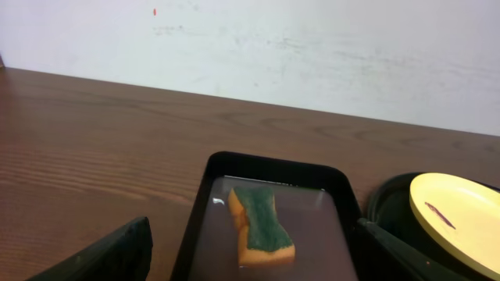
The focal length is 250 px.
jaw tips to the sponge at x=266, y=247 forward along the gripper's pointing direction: 10.5 cm
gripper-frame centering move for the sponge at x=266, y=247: right by 1.5 cm, then down by 12.9 cm
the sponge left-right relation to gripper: right
